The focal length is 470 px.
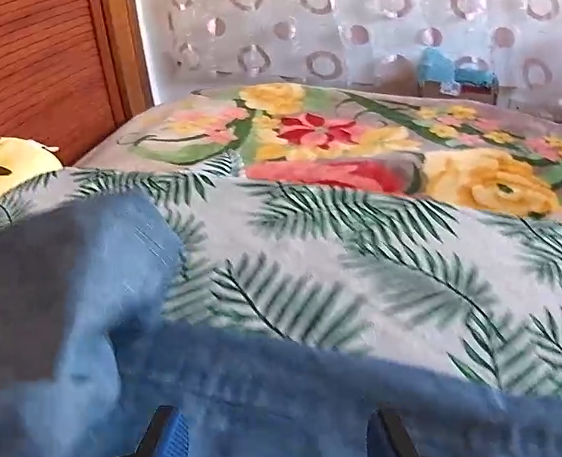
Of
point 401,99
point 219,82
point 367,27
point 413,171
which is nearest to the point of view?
point 413,171

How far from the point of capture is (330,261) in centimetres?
24.8

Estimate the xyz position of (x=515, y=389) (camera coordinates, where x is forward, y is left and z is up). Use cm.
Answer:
(16.7, -9.6, -6.2)

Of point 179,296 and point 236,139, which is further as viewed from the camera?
point 236,139

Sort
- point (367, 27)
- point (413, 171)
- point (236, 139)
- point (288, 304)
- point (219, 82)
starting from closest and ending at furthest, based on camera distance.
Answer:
point (288, 304)
point (413, 171)
point (236, 139)
point (367, 27)
point (219, 82)

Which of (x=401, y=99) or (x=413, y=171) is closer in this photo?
(x=413, y=171)

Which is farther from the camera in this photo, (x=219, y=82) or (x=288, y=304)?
(x=219, y=82)

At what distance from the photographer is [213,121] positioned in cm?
111.1

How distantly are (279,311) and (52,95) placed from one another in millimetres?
1086

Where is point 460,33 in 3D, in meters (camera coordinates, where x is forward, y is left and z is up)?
(1.684, -0.706, 0.804)

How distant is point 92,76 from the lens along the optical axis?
1189 mm

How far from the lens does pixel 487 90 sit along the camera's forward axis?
5.354ft

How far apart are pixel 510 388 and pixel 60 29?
123.9 cm

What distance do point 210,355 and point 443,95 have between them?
5.546ft

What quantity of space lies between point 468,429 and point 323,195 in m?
0.18

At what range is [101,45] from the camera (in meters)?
1.20

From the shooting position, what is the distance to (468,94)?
1.63 meters

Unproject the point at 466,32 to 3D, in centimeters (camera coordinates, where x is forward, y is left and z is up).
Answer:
(167.4, -72.9, 80.8)

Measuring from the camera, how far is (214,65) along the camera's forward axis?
210.2 centimetres

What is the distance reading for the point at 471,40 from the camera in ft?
5.51

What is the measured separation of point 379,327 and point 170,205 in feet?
0.57

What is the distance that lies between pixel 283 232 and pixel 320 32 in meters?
1.81

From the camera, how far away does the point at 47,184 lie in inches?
14.61
